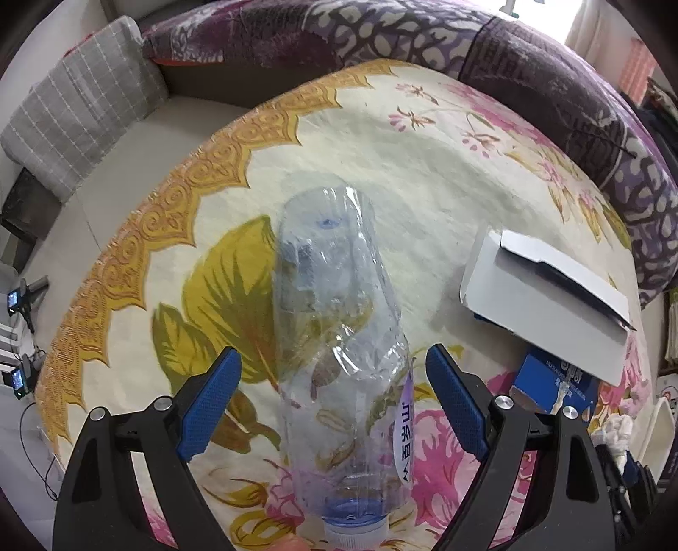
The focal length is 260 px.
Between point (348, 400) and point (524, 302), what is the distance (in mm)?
115

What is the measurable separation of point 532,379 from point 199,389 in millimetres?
170

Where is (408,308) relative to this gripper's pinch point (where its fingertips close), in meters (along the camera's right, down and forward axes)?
(0.044, -0.018, 0.019)

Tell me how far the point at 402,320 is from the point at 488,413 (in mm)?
85

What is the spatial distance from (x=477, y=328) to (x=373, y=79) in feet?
0.946

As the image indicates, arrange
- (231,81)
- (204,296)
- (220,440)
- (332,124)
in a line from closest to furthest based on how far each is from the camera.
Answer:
(220,440)
(204,296)
(332,124)
(231,81)

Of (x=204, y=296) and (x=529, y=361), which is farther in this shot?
(x=204, y=296)

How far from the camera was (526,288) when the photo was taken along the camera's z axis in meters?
0.123

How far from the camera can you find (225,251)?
0.545 ft

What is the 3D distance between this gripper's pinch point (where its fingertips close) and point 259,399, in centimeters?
5.4

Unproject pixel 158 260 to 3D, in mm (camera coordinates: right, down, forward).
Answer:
(-134, -16, 167)

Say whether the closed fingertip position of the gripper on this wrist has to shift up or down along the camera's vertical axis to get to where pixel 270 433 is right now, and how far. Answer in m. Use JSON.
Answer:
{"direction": "down", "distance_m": 0.052}

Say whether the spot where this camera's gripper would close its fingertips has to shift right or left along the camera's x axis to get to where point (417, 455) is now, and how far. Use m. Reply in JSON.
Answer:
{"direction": "right", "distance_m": 0.048}

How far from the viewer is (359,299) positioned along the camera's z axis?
107 millimetres

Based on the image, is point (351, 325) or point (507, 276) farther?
point (507, 276)

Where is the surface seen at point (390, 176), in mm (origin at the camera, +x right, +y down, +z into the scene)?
(42, -78, 182)

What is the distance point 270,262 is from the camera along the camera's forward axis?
162 millimetres

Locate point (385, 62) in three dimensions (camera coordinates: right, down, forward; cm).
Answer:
(7.4, -31.0, 27.0)

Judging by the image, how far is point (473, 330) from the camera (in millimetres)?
143

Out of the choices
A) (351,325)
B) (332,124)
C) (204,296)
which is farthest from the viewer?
(332,124)

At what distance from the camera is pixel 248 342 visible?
0.475 feet

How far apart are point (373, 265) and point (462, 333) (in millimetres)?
78

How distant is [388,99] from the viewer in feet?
0.700

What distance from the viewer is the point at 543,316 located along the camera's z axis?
117 mm

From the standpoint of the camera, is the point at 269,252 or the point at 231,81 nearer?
the point at 269,252

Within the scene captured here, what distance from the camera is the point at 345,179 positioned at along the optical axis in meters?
0.183
